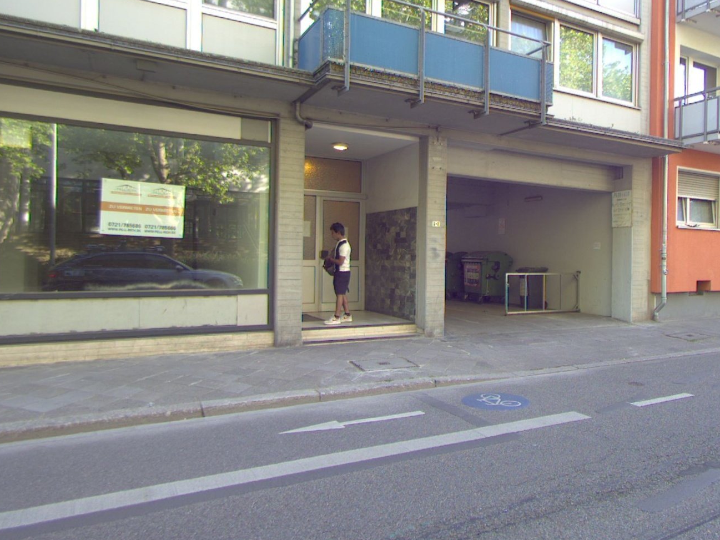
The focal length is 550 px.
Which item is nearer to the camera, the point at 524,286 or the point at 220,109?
the point at 220,109

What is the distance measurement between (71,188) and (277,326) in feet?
41.6

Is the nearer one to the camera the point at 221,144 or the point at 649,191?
the point at 221,144

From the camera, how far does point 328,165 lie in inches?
445

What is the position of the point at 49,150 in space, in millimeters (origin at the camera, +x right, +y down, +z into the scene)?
(-6467, -2427, 12282)

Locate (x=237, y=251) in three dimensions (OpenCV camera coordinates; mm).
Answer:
(-2137, -318, 10036)

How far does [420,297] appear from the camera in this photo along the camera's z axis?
9.44 meters

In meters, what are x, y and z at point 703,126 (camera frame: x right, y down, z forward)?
(7.33, -2.94, 10.86)

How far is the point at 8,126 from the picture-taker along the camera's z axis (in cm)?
739

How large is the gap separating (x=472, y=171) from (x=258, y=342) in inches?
199

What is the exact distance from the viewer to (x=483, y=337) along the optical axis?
9050mm

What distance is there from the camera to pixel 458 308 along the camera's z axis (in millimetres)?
12592

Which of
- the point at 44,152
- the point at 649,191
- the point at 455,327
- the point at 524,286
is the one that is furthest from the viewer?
the point at 524,286

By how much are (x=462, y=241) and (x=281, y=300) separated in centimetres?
1039

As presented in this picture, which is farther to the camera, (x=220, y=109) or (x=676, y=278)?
(x=676, y=278)

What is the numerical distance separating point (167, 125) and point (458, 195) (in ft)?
31.7

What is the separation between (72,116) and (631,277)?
35.1ft

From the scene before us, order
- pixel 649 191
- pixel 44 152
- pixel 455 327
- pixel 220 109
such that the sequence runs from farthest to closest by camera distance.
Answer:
pixel 44 152, pixel 649 191, pixel 455 327, pixel 220 109

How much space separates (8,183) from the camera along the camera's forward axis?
1155cm

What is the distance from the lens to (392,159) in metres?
10.4

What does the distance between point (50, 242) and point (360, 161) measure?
12.5 metres

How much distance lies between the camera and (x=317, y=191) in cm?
1115

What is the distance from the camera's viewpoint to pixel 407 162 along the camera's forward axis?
9756mm
